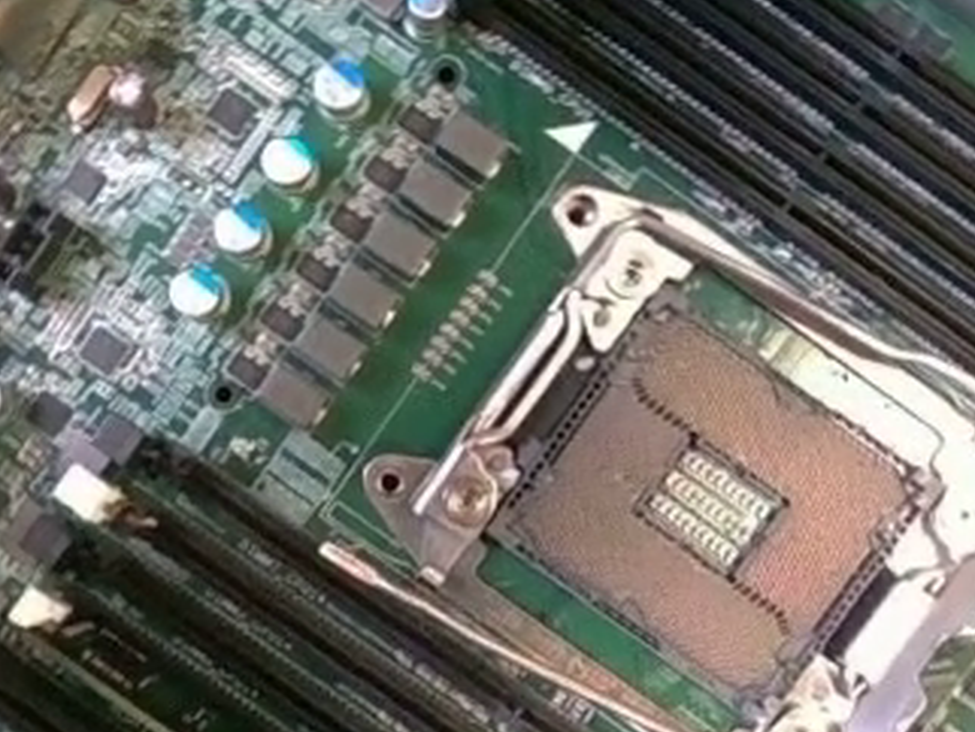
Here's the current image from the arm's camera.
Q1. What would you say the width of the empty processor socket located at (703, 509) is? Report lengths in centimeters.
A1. Close to 5.8 centimeters.

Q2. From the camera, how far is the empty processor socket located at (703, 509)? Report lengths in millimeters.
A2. Roughly 205 millimeters from the viewpoint.

